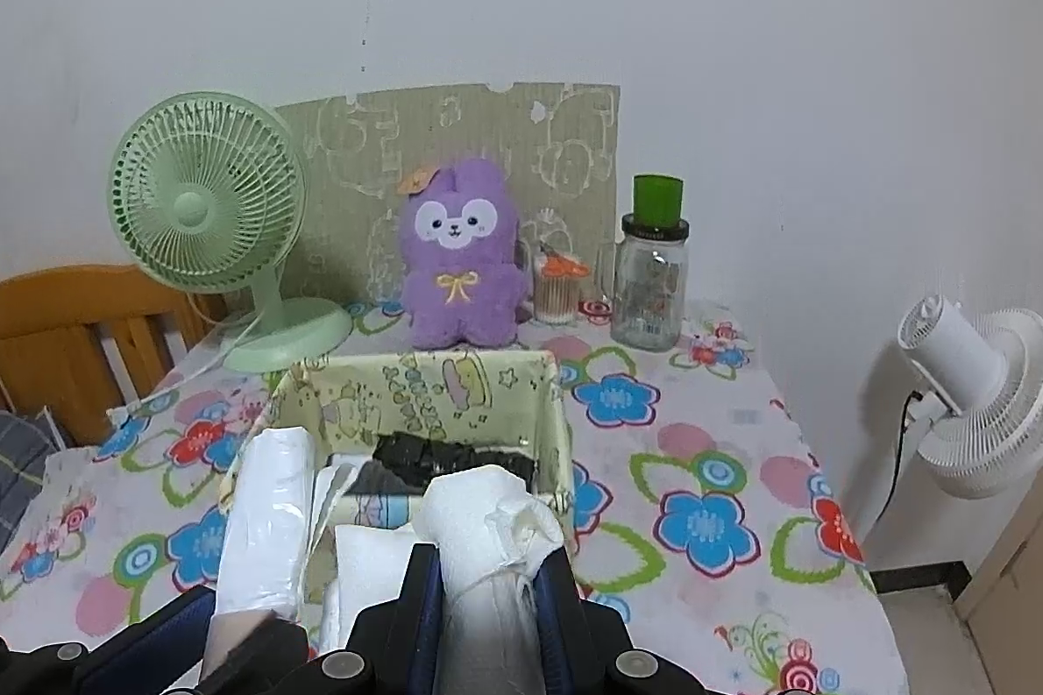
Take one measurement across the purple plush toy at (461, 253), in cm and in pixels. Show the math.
Actual size ~ 12.7 cm
Edges: (402, 257), (515, 251)
Size in the image = sqrt((515 - 402)**2 + (257 - 251)**2) = 113 px
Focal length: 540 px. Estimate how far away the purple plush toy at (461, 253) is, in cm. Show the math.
Distance = focal length * actual size / size in the image = 540 * 12.7 / 113 = 60.7 cm
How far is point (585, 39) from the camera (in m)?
0.500
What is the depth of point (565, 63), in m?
0.521
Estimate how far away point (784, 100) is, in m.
0.503
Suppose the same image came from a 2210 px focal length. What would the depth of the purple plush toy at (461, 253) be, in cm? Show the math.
Distance = focal length * actual size / size in the image = 2210 * 12.7 / 113 = 248.4 cm
